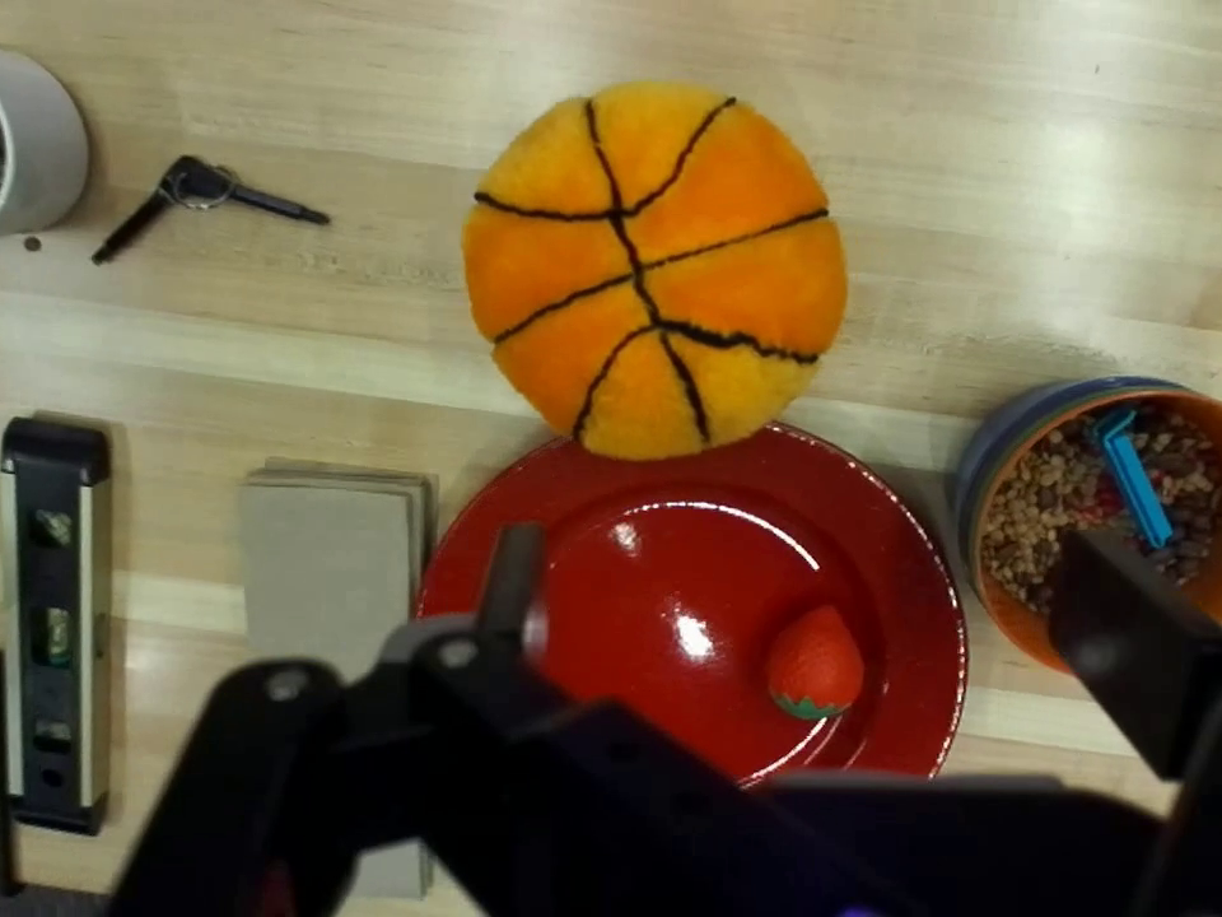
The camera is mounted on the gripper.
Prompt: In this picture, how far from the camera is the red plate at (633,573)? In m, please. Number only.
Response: 0.435

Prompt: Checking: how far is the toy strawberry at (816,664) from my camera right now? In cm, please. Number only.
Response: 41.5

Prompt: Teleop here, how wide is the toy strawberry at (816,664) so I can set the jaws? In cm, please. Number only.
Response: 4.6

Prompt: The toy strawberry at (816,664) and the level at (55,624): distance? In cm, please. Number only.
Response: 35.9

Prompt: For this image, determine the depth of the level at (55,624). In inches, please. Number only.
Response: 17.6

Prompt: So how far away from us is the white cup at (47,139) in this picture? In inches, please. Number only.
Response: 14.3

